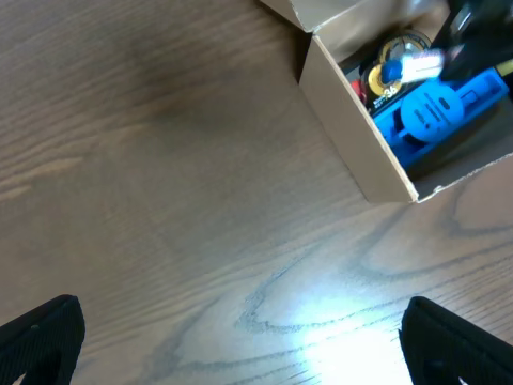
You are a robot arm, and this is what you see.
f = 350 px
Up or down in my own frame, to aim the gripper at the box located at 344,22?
Move up.
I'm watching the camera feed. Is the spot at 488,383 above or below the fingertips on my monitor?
The spot at 488,383 appears below the fingertips in the photo.
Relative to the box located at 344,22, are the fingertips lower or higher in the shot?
In the shot, the fingertips appear lower than the box located at 344,22.
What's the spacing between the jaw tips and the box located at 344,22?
It's 9.1 in.
